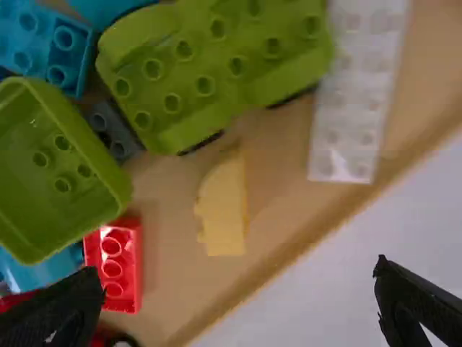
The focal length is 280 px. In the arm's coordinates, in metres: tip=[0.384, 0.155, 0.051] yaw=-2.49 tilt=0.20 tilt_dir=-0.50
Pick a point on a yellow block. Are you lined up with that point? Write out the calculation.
Yellow block: at (224, 205)
Where the gripper would land: (245, 221)
Error right in the picture ≈ -0.010 m
Error up in the picture ≈ 0.009 m
Picture right, in the arm's axes = (cos(yaw), sin(yaw)) = (cos(-2.49), sin(-2.49)) = (-0.795, -0.606)
Picture up, in the arm's axes = (-sin(yaw), cos(yaw)) = (0.606, -0.795)
Move = error right · picture right + error up · picture up = -0.010 · (-0.795, -0.606) + 0.009 · (0.606, -0.795) = (0.013, -0.001) m
Target = tip + move = (0.384, 0.155) + (0.013, -0.001) = (0.397, 0.154) m
Length of the move = √(0.013² + (-0.001)²) = 0.013 m
Lined up (within 0.02 m)? 0.013 < 0.02, so yes
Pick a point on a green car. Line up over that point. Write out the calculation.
Green car: at (208, 65)
Where the gripper would land: (245, 221)
Error right in the picture ≈ -0.016 m
Error up in the picture ≈ 0.073 m
Picture right, in the arm's axes = (cos(yaw), sin(yaw)) = (cos(-2.49), sin(-2.49)) = (-0.795, -0.606)
Picture up, in the arm's axes = (-sin(yaw), cos(yaw)) = (0.606, -0.795)
Move = error right · picture right + error up · picture up = -0.016 · (-0.795, -0.606) + 0.073 · (0.606, -0.795) = (0.057, -0.048) m
Target = tip + move = (0.384, 0.155) + (0.057, -0.048) = (0.441, 0.107) m
Length of the move = √(0.057² + (-0.048)²) = 0.075 m
Lined up already (within 0.02 m)? 0.075 ≥ 0.02, so no
